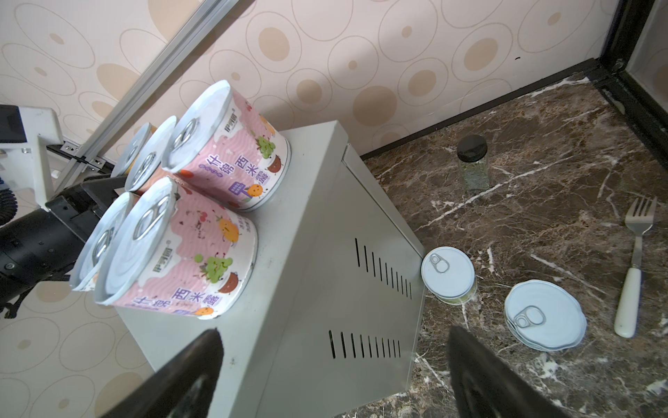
Which one's nearer, point (282, 335) or point (111, 35)? Tell me briefly.

Point (282, 335), I think.

Depth-wise, point (502, 280) or point (352, 200): which comes first? Tell me briefly.

It looks like point (352, 200) is nearer.

distance from camera to point (420, 185)? A rough figure will do. Tell me briefly.

It's about 51 cm away.

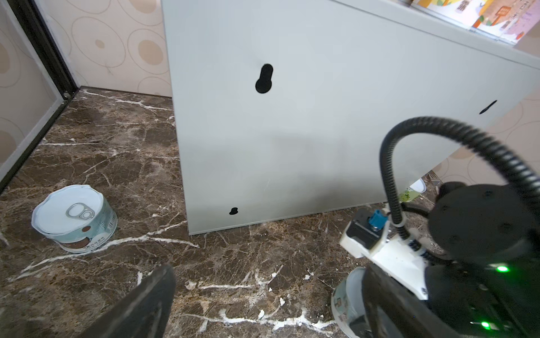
Which one's nearer, point (98, 236) or point (95, 161)? Tell me briefly.

Point (98, 236), I think.

Depth-wise, point (152, 133) or point (159, 91): which comes first? Tell me briefly.

It looks like point (152, 133) is nearer.

distance from camera to point (460, 244)? A rough figure will do. Tell me briefly.

It's about 13 cm away.

